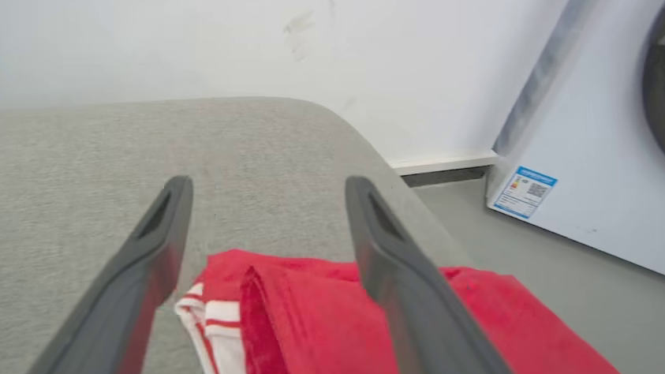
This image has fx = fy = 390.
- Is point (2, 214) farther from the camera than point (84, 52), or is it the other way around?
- Point (84, 52).
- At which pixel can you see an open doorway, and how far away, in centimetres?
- I can't find the open doorway in this picture.
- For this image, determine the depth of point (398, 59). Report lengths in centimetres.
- Around 68.0 cm.
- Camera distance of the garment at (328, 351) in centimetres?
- Around 17.1 cm.
